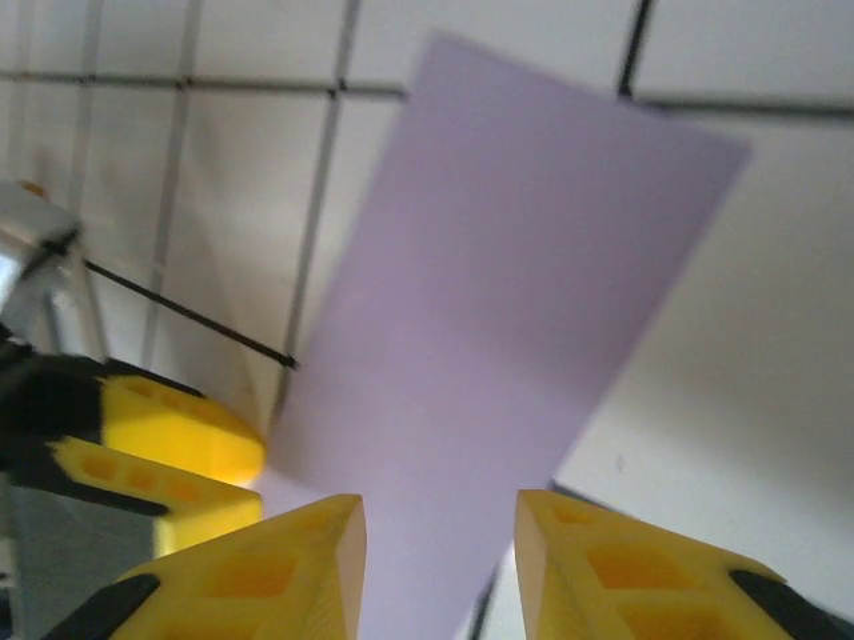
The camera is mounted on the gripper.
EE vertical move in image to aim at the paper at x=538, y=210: Up
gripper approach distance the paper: 7.4 cm
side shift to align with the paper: Right by 2.8 cm
